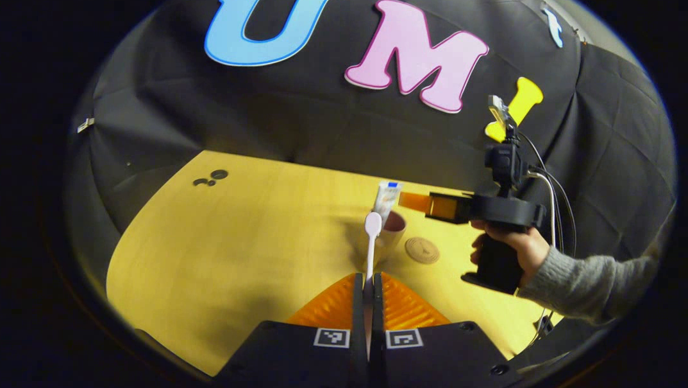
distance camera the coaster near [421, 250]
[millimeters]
422 millimeters
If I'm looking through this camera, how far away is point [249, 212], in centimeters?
42.0 centimeters
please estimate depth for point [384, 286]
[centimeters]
11.6 centimeters
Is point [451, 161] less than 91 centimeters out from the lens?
yes
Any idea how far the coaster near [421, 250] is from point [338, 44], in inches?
22.6 inches
